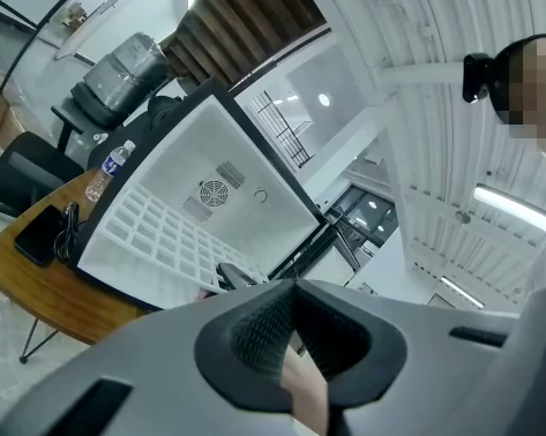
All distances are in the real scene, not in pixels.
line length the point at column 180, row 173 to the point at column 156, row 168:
2.5 inches
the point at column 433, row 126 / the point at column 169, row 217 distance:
91.9 inches
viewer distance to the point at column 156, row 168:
15.9 inches
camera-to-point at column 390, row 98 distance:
53.2 inches
